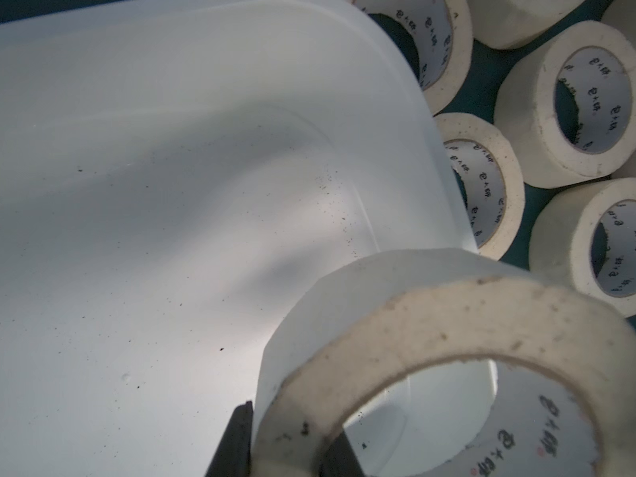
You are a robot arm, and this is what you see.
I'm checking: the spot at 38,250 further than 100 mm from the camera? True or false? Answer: True.
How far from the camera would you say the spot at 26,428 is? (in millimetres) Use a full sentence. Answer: Judging by eye, the spot at 26,428 is 168 mm from the camera.
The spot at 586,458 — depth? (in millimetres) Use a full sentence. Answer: The z-distance from the camera to the spot at 586,458 is 78 mm.
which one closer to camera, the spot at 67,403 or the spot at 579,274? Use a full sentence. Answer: Comparing the spot at 67,403 with the spot at 579,274, the nearer to the camera is the spot at 67,403.
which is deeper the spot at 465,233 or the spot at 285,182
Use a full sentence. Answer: For the spot at 465,233 versus the spot at 285,182, the deeper object is the spot at 285,182.
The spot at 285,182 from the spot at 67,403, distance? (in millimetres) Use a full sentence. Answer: The distance from the spot at 285,182 to the spot at 67,403 is 225 mm.
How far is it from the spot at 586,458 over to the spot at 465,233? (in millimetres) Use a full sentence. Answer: The vector from the spot at 586,458 to the spot at 465,233 has a length of 95 mm.
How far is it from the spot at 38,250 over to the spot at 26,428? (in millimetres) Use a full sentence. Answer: The spot at 26,428 lies at a distance from the spot at 38,250 of about 122 mm.
